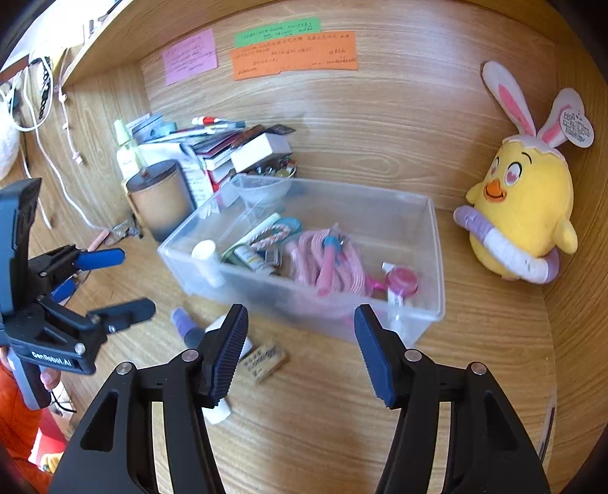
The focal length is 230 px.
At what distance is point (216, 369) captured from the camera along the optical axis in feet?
0.230

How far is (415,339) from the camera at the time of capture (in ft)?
0.539

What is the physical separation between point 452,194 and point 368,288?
0.241 meters

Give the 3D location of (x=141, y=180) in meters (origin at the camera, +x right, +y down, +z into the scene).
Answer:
(-0.227, -0.104, 0.273)

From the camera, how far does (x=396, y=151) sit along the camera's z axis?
1.017ft

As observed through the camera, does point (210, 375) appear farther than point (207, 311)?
No

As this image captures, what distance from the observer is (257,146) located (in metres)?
0.316

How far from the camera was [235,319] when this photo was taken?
0.102m

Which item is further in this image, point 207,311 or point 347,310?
point 207,311

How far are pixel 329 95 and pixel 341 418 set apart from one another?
1.280ft

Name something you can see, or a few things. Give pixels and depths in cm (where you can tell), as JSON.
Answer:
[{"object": "clear plastic bin", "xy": [437, 243]}, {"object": "yellow plush chick", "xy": [521, 213]}, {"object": "purple-capped dark bottle", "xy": [182, 321], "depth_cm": 21.2}, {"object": "small lettered tag", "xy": [264, 359], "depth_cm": 18.8}, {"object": "lidded brown mug", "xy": [160, 198], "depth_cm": 29.0}]

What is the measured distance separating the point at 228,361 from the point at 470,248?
329 mm

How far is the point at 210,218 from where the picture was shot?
27.3cm

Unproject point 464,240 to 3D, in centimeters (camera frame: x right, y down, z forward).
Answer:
(23.9, -1.8, 28.0)

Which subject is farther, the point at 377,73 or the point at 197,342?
the point at 377,73

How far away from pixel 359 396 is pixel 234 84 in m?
0.468

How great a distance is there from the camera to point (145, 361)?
0.196 meters

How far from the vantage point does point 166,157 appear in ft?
1.020
